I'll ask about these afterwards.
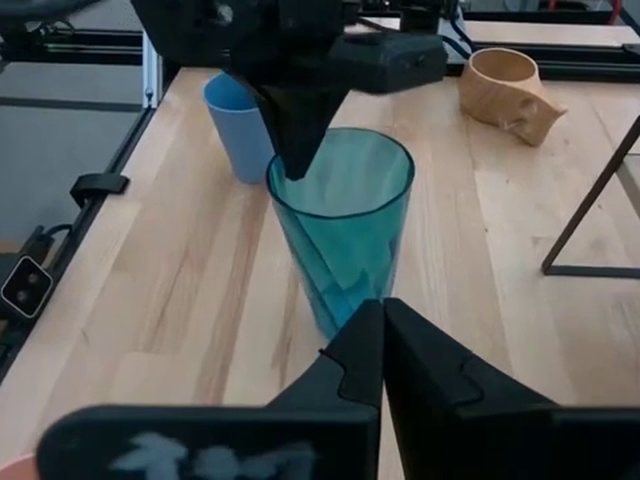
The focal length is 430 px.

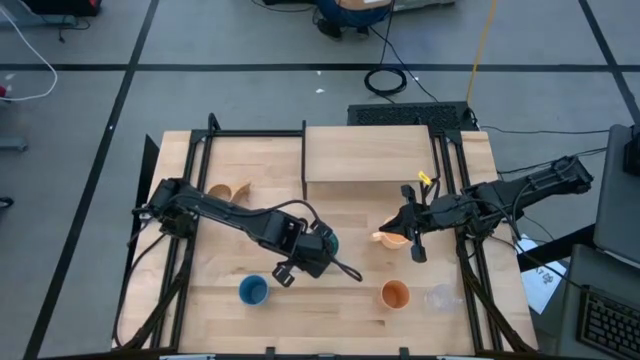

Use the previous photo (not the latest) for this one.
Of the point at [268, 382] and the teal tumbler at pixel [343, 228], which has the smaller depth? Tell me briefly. I'd say the teal tumbler at pixel [343, 228].
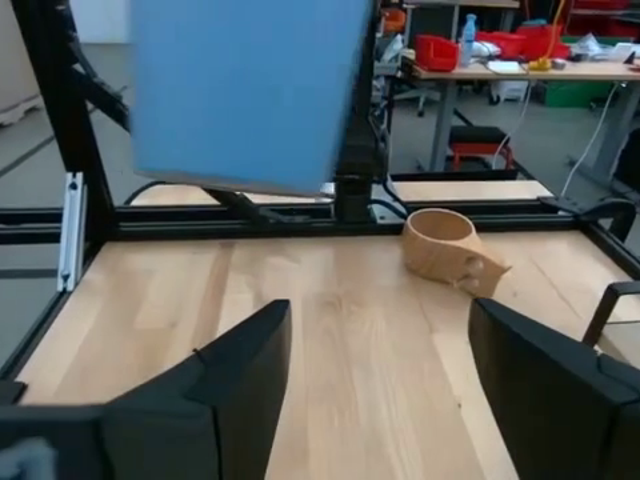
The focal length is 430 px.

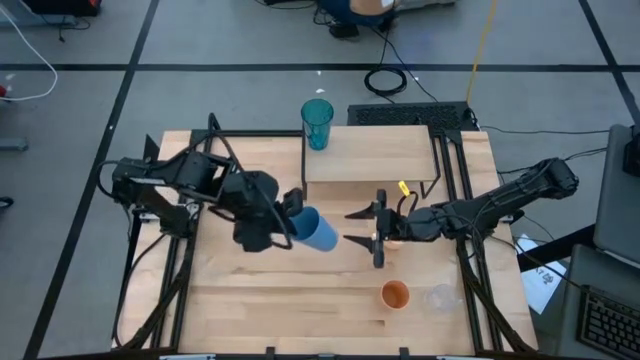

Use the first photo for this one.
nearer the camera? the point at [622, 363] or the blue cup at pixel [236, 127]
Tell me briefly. The point at [622, 363] is the nearer one.
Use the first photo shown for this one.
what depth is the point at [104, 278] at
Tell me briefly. Somewhere near 0.425 m.
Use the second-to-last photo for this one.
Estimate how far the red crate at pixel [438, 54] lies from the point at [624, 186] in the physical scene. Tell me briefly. I'd say 1.624 m.
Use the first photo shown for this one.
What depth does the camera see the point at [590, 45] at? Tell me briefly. That's 0.653 m.
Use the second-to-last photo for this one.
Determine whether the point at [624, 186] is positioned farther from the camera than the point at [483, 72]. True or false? true
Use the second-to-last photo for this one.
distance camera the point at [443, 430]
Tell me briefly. About 0.371 m from the camera.
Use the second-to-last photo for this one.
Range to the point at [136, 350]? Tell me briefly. Roughly 0.452 m.
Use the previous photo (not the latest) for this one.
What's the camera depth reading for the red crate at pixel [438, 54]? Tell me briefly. 2.084 m from the camera.
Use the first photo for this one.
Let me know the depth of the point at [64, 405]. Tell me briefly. 0.347 m or so.
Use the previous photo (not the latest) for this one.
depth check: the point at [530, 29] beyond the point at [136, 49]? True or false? true
